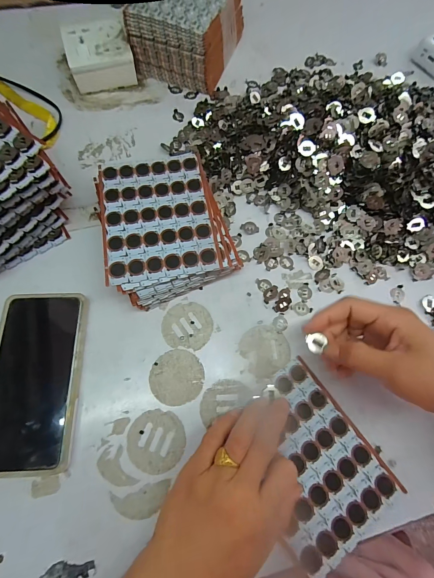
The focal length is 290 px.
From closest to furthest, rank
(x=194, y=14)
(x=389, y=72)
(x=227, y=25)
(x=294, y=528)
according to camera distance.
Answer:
(x=294, y=528)
(x=194, y=14)
(x=227, y=25)
(x=389, y=72)

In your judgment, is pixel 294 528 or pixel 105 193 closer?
pixel 294 528

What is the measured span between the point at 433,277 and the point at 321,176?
177 millimetres

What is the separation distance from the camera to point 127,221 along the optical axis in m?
0.31

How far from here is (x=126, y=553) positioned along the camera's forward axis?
24.4cm

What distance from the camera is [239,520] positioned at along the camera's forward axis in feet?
0.68

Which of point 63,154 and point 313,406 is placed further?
point 63,154

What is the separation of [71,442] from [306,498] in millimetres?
219

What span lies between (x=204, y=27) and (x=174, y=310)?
1.206 feet

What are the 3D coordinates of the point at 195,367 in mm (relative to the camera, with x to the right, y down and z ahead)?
(-22, 80, 302)

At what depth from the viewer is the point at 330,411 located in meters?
0.29

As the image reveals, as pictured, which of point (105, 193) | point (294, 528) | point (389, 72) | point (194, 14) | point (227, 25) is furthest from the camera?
point (389, 72)

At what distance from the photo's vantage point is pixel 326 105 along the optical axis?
1.195ft

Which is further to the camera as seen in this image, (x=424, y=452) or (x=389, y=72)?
(x=389, y=72)

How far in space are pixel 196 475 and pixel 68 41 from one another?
556 millimetres

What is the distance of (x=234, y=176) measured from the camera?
376 millimetres

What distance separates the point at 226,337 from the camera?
0.31 meters

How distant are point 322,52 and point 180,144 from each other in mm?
304

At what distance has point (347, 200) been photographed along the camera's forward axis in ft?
1.17

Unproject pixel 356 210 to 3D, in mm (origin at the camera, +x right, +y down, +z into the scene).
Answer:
(169, -95, 356)

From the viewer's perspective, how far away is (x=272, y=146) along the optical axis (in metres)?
0.35

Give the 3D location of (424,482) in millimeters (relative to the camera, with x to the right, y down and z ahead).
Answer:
(193, 180, 273)

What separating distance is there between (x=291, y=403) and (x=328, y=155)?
0.28 metres
